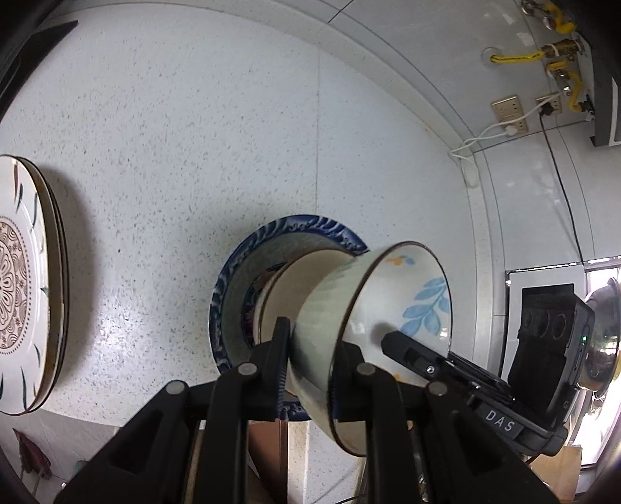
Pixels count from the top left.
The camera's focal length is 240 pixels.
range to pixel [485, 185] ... 519 mm
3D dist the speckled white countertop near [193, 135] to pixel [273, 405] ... 220 mm
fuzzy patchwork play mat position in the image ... No fuzzy patchwork play mat in view
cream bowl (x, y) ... [287, 286]
